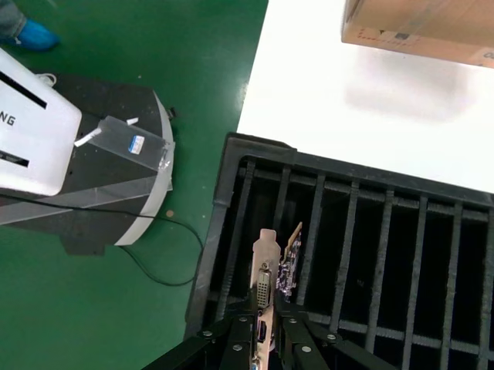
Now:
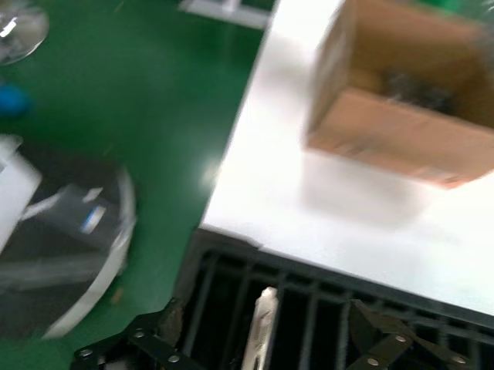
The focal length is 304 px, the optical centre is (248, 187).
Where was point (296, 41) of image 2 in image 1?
out of view
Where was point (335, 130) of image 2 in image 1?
[375, 15]
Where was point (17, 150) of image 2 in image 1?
[53, 89]
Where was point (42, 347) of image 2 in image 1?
[115, 260]
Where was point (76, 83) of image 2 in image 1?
[94, 10]
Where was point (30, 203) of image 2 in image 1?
[78, 134]
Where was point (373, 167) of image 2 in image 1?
[420, 57]
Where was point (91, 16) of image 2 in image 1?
out of view
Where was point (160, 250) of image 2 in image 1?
[203, 172]
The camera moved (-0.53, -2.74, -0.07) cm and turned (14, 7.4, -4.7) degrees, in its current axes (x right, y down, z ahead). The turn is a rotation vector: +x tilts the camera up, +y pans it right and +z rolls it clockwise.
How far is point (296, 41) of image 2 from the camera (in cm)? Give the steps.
Match in image 1: out of view, so can't triangulate
Estimated depth ≈ 67.7 cm
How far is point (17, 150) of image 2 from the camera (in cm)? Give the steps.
Match in image 1: (53, 89)
Lens distortion: small
With the camera's turn undone = (53, 89) rotated by (-14, -7.4, 4.7) degrees = (12, 144)
Shift in y = 144 − 150 = -6 px, too small to triangulate
Estimated depth ≈ 87.4 cm
